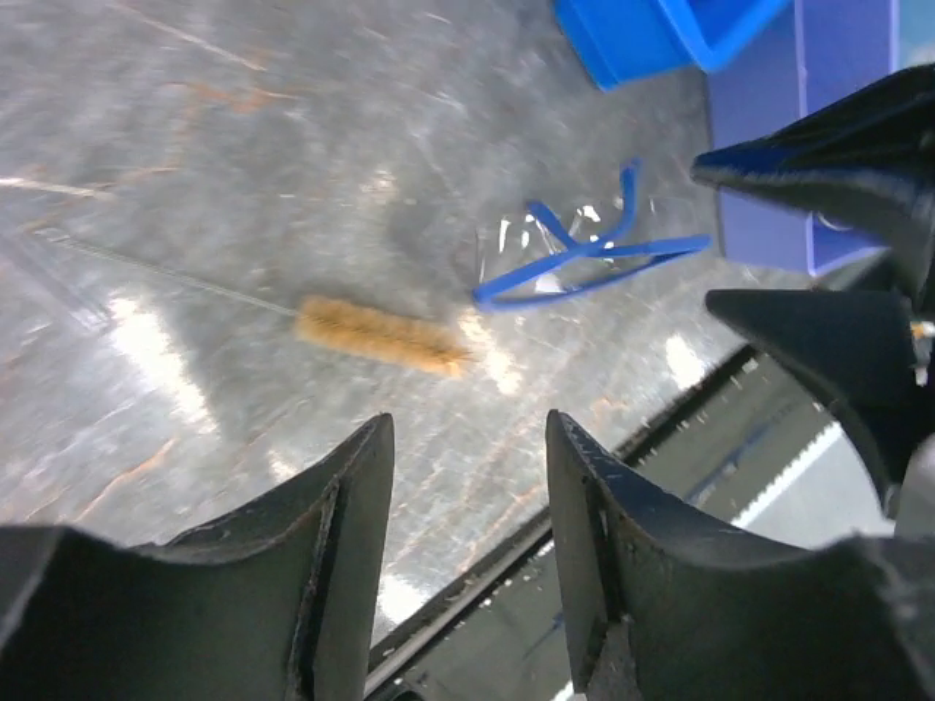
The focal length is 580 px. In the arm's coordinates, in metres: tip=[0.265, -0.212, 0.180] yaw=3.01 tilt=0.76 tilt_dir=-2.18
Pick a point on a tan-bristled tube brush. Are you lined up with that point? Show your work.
Tan-bristled tube brush: at (345, 327)
Spot straight below the gripper: (349, 328)
Gap right in the picture ≈ -0.001 m
Gap up in the picture ≈ 0.000 m
Picture right, in the arm's axes = (cos(yaw), sin(yaw)) = (cos(3.01), sin(3.01)) = (-0.991, 0.131)
Picture up, in the arm's axes = (-sin(yaw), cos(yaw)) = (-0.131, -0.991)
Move = gap right × picture right + gap up × picture up = -0.001 × (-0.991, 0.131) + 0.000 × (-0.131, -0.991) = (0.001, 0.000) m
Target = tip + move = (0.265, -0.212) + (0.001, 0.000) = (0.266, -0.212) m
Distance to move = √(0.001² + 0.000²) = 0.001 m
Lined up (within 0.02 m)? 0.001 < 0.02, so yes
